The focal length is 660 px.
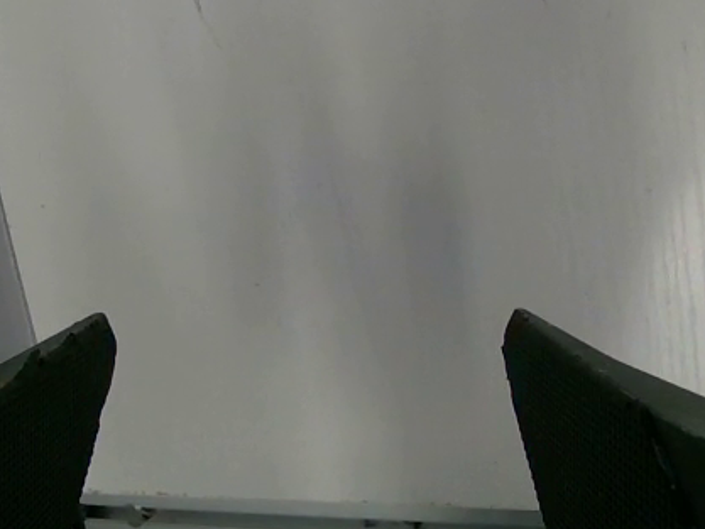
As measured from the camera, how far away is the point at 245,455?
0.933ft

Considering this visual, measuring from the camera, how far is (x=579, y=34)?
8.10 inches

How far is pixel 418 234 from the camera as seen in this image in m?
0.24

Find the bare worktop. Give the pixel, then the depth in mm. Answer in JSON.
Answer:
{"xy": [359, 88], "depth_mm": 233}

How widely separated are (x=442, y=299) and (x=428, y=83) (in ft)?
0.25

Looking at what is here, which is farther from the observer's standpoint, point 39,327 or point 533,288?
point 39,327

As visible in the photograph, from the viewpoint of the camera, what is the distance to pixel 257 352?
27.2 centimetres

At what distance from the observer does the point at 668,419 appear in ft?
0.28

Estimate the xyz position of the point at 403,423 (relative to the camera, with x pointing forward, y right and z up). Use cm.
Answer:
(25.5, 1.9, -6.1)

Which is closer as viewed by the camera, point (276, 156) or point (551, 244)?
point (551, 244)

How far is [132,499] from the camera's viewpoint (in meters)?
0.32

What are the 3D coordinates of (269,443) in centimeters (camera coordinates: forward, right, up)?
(27.9, -3.5, -7.5)

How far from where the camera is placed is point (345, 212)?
9.65 inches

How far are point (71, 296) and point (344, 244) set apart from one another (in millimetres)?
140

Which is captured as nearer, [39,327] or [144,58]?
[144,58]

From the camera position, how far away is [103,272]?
0.29 m

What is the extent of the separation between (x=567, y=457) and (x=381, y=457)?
155 millimetres

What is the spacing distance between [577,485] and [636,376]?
2.1cm
